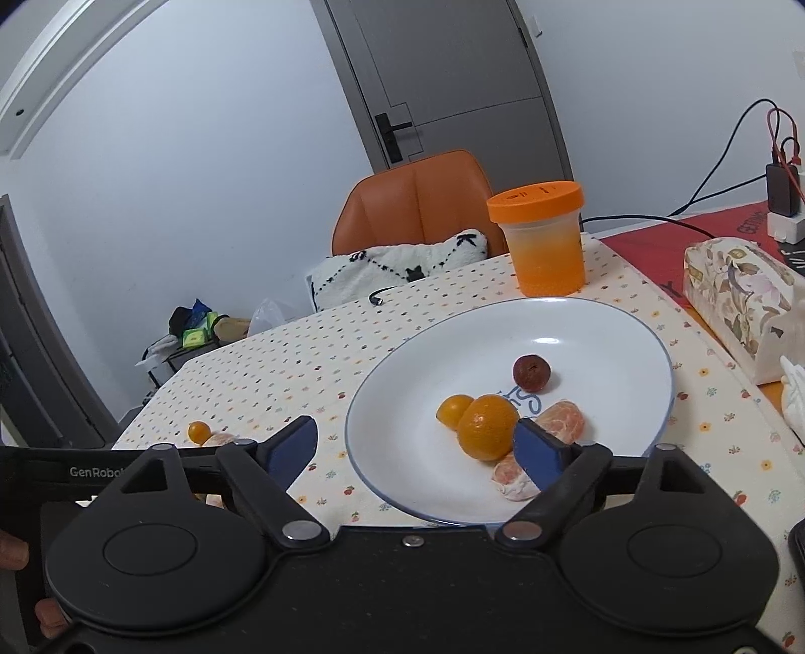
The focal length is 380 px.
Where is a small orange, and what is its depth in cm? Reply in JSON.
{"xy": [487, 423], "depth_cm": 20.0}
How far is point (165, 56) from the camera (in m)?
1.23
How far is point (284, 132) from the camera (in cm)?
150.2
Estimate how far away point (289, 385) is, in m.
0.40
